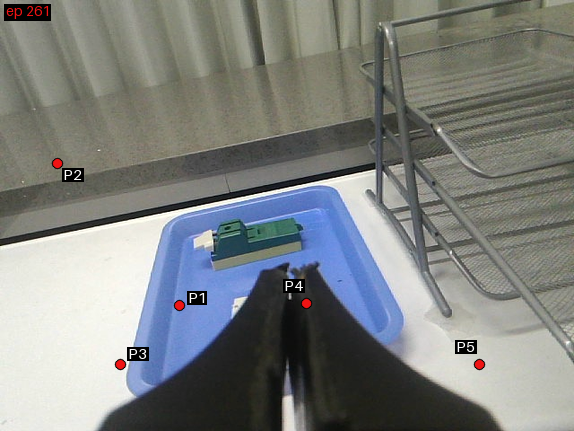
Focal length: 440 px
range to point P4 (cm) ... 9
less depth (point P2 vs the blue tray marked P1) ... blue tray marked P1
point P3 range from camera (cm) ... 46
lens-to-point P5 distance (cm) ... 38
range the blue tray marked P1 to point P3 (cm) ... 9
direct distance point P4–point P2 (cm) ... 79
